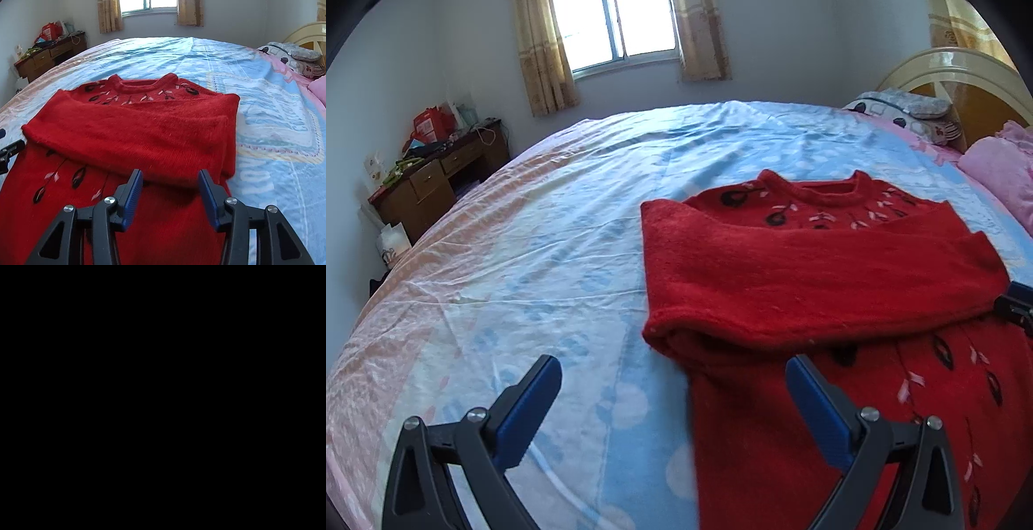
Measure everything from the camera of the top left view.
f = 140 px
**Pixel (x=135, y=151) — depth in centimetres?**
Pixel (x=135, y=151) is at a depth of 15.2 cm.

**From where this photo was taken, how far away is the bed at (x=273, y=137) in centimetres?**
The estimated depth of the bed at (x=273, y=137) from the camera is 17.9 cm.

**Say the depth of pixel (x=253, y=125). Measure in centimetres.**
The estimated depth of pixel (x=253, y=125) from the camera is 20.4 cm.

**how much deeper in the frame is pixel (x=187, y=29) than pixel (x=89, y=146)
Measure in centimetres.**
Along the optical axis, pixel (x=187, y=29) lies beyond pixel (x=89, y=146) by 137.0 cm.

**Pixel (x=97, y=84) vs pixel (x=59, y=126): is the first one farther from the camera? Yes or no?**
yes

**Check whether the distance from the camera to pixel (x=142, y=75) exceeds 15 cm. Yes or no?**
yes

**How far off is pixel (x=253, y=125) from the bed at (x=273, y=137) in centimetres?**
The real-world distance between the bed at (x=273, y=137) and pixel (x=253, y=125) is approximately 4.2 cm.

